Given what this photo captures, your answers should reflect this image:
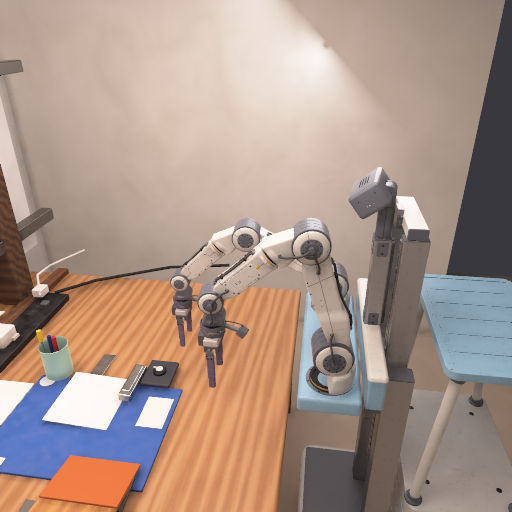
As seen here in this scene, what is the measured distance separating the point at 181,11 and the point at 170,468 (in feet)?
7.353

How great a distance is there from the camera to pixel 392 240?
1220mm

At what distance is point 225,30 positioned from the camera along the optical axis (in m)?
2.452

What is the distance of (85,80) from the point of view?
2684 mm

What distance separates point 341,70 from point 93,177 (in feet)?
5.527

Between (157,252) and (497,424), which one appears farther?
(157,252)

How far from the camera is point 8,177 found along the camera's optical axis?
2.171 m

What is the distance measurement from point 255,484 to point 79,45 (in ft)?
8.160

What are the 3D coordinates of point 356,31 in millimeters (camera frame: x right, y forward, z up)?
(525, 2364, 1172)

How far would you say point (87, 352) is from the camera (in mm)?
1815

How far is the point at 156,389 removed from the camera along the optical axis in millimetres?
1614

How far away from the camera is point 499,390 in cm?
263.4

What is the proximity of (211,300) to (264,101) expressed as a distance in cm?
178.6

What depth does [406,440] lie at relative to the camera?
1.573 m

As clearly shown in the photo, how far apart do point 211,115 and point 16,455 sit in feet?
6.528

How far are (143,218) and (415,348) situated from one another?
6.570ft

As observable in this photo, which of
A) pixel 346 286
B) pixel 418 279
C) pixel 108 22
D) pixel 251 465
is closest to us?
pixel 418 279

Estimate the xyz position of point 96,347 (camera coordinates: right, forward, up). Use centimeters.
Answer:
(-64.9, 184.2, -37.2)

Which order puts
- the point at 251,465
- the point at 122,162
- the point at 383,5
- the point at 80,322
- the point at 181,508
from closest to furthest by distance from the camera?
the point at 181,508 → the point at 251,465 → the point at 80,322 → the point at 383,5 → the point at 122,162

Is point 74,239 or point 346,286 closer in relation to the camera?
point 346,286

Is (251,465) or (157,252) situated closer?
(251,465)

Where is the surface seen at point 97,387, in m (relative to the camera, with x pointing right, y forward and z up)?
(-0.564, 1.612, -0.468)

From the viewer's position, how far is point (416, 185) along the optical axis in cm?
268.5
